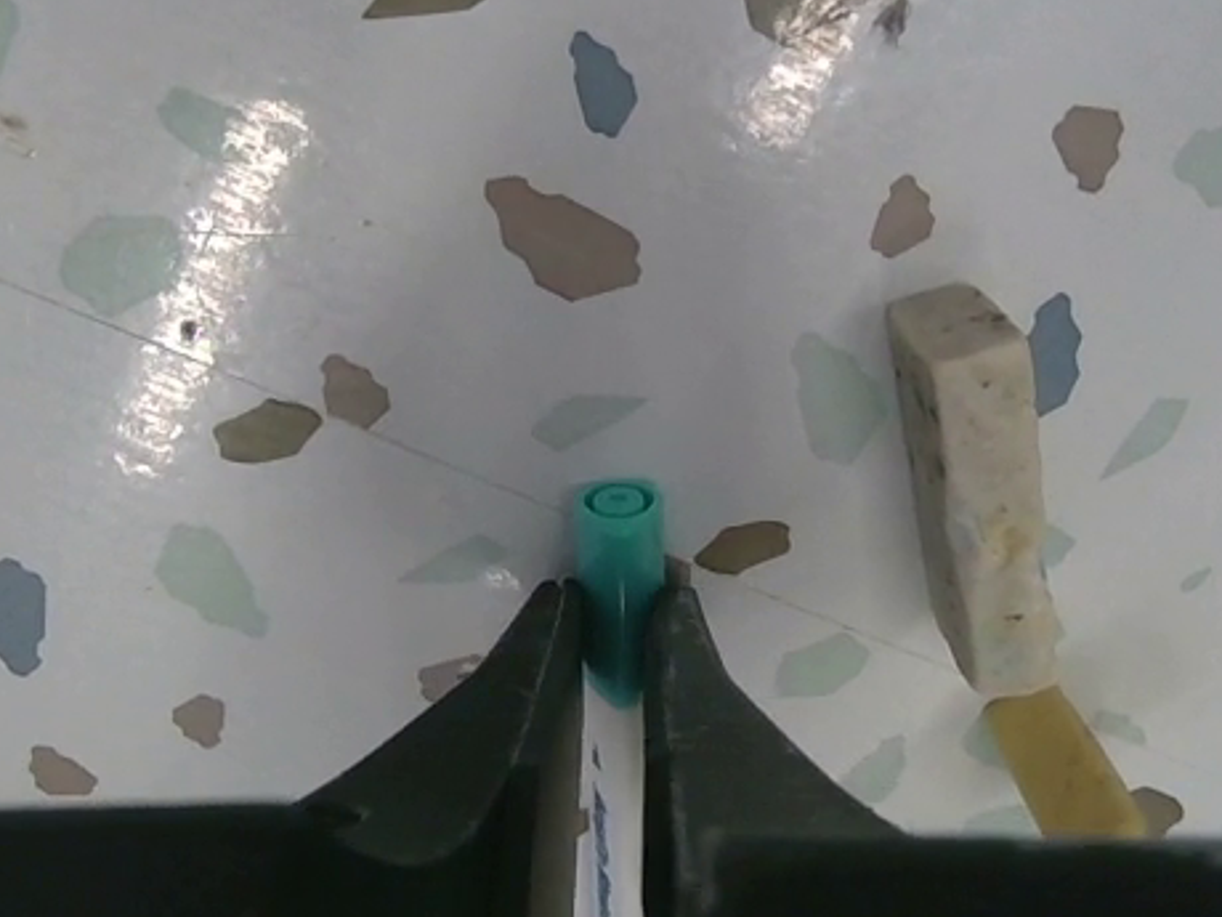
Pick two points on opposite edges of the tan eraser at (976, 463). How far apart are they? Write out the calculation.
Actual span: about 5.8 cm
Endpoints: (950, 285), (1011, 695)
Span in pixels = sqrt((1011 - 950)^2 + (695 - 285)^2) = 415 px
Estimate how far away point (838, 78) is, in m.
0.120
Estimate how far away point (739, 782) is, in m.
0.077
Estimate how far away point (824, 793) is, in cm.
7.4
